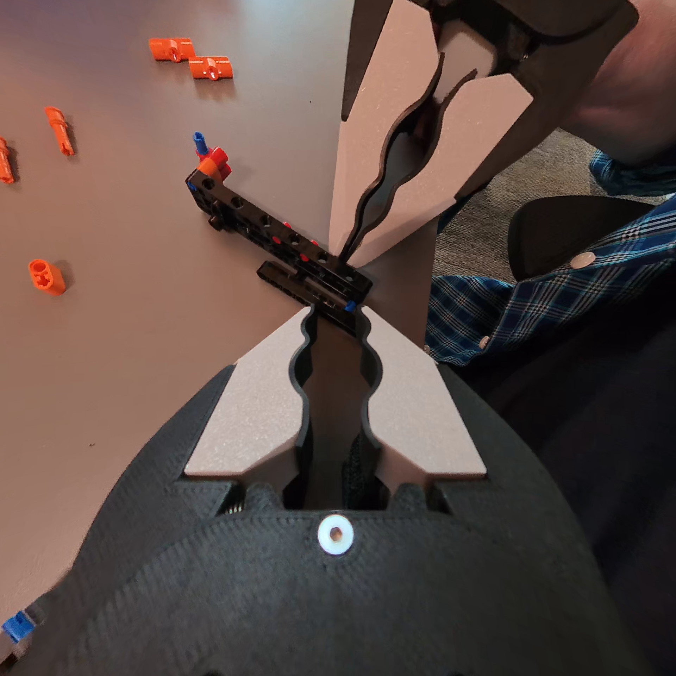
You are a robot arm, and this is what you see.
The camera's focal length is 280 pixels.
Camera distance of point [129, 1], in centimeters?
~18.1 centimeters
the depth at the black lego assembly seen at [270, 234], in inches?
~5.4 inches
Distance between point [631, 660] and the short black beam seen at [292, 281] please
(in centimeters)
~14.8 centimeters
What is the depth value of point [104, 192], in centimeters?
~15.0 centimeters
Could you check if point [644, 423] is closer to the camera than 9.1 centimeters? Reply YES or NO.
NO
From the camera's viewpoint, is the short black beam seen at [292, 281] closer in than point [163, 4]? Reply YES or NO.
YES
